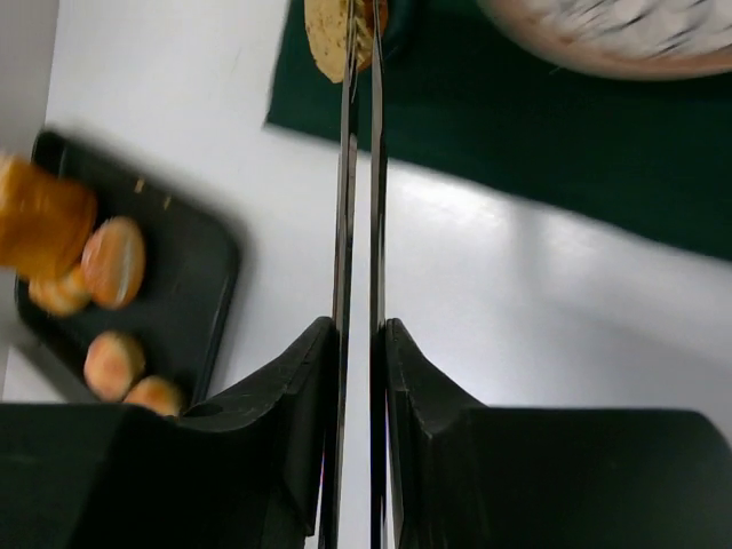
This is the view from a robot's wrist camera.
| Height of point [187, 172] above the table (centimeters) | 0.0 |
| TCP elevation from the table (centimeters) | 13.4 |
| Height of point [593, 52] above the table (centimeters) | 3.4 |
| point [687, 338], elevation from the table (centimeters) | 0.0 |
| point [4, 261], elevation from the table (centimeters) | 8.2 |
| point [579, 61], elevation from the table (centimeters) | 4.0 |
